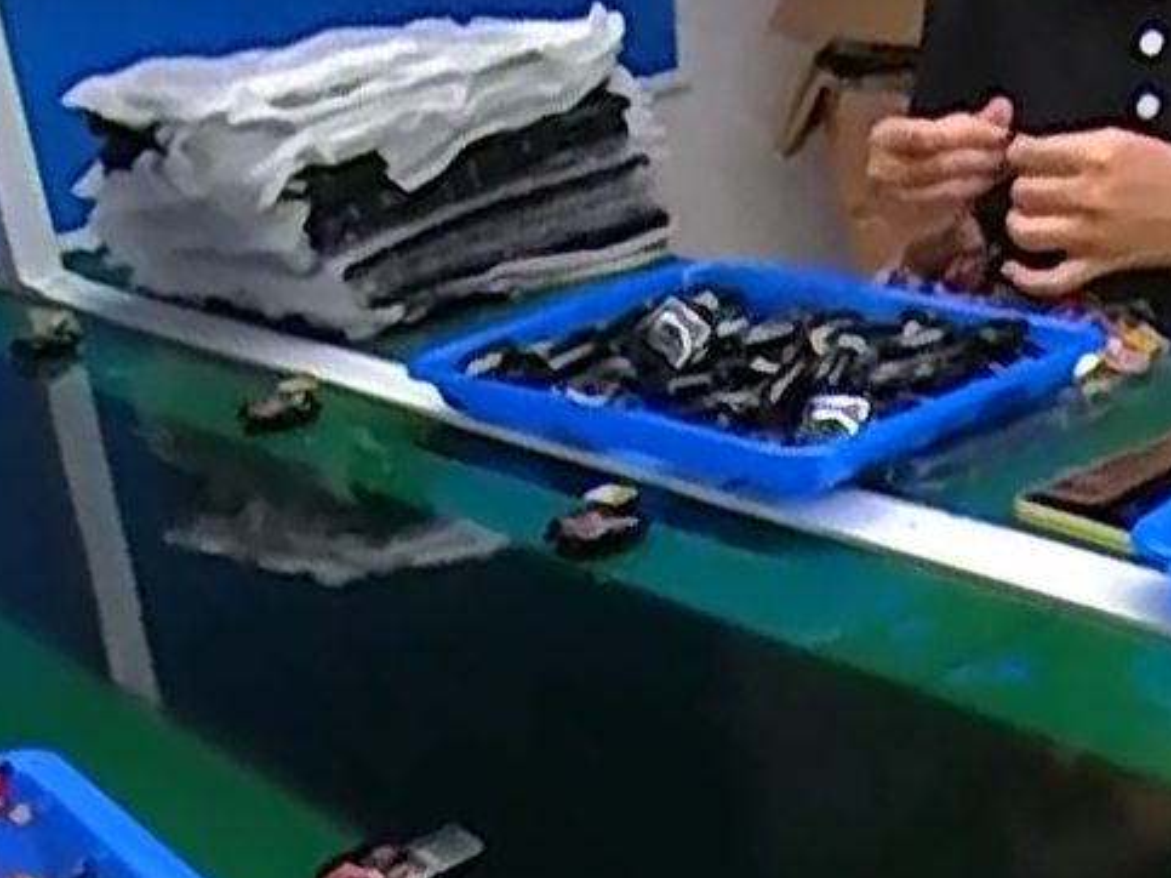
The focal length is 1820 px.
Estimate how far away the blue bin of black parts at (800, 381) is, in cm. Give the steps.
Endpoints: (415, 372), (1100, 328)
Actual size ≈ 37.6 cm
Size in the image = √((1100 − 415)² + (372 − 328)²) = 686 px
Depth = focal length × actual size / size in the image = 1820 × 37.6 / 686 = 99.8 cm
